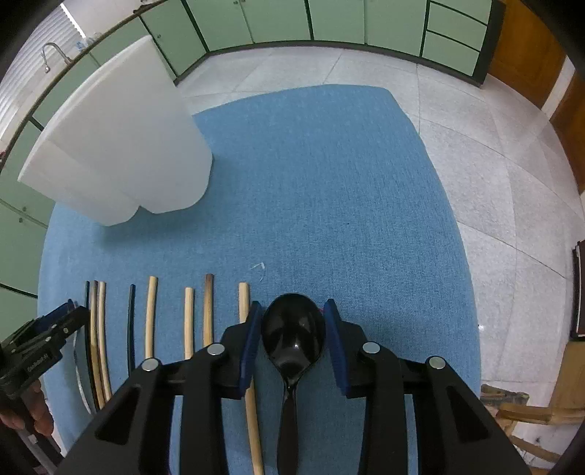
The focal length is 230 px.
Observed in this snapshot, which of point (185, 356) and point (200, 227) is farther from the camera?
point (200, 227)

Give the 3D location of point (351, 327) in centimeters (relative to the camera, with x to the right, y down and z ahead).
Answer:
(2.7, 3.6, 9.6)

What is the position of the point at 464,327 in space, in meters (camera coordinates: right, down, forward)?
(0.116, 0.054, 0.112)

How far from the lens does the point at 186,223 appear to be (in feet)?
0.55

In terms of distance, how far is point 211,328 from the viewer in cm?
13.8

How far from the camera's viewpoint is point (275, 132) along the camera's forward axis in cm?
18.0

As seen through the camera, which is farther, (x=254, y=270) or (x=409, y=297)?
(x=254, y=270)

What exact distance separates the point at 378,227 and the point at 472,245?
72.1 cm

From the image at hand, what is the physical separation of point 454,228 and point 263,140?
0.17 metres

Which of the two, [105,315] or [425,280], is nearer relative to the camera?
[425,280]

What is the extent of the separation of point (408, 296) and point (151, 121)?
18.3 cm

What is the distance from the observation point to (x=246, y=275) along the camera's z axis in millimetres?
146

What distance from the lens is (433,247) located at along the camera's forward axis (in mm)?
132

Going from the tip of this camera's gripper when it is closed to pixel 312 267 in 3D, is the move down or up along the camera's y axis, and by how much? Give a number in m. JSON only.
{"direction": "up", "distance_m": 0.025}

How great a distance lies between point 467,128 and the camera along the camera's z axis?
725 mm

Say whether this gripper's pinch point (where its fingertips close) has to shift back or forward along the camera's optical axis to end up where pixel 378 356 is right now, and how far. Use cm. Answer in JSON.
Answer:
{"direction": "back", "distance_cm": 5.8}

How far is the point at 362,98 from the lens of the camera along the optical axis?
18.2 centimetres

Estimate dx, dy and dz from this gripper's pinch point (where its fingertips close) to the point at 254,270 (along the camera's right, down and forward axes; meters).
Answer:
(-0.026, -0.022, 0.017)

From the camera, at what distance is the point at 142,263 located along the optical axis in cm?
16.4

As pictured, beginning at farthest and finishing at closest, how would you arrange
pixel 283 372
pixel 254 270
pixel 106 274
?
pixel 106 274 → pixel 254 270 → pixel 283 372

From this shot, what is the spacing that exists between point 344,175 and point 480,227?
78.2cm

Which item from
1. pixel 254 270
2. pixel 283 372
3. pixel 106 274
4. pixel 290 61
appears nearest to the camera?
pixel 283 372

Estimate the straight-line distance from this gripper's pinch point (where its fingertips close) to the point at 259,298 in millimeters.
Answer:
25

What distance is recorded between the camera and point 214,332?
0.451 feet

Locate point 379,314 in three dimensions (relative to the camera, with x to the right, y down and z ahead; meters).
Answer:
(0.053, 0.040, 0.126)

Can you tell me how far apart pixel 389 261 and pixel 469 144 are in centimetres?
104.6

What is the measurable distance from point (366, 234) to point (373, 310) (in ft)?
0.16
